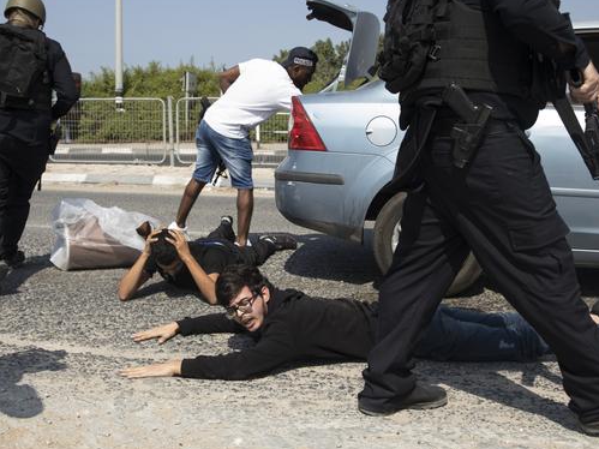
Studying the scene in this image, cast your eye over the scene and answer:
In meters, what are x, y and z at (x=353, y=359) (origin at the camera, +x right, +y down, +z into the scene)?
(0.24, 0.60, 3.70)

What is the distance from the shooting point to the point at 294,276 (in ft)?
18.7

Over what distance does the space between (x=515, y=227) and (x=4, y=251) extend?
3.89 metres

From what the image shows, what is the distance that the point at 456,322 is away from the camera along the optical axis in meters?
3.68

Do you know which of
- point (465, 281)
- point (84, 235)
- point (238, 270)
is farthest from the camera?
point (84, 235)

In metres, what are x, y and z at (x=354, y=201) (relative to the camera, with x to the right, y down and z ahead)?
(0.33, -0.14, 4.96)

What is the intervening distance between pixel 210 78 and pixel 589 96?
23.0 metres

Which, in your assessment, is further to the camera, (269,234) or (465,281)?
(269,234)

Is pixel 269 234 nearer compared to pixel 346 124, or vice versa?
pixel 346 124

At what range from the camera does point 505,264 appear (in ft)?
9.20

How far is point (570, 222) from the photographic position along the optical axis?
183 inches

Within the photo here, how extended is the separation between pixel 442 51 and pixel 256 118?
3.56 m

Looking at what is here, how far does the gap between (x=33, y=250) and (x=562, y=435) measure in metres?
4.84

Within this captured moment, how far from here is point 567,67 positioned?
2675mm

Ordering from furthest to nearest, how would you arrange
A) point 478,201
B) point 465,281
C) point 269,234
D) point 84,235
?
point 269,234 > point 84,235 > point 465,281 > point 478,201

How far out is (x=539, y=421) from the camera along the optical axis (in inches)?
119

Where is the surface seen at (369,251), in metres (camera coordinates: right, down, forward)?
(0.55, 0.21, 6.56)

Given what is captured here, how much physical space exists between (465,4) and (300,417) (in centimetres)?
159

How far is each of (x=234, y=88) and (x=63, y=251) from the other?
1.76 metres

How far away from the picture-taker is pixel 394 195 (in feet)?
16.3

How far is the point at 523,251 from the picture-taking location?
9.04ft

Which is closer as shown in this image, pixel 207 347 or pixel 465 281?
pixel 207 347

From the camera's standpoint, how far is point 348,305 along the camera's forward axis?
3.68m
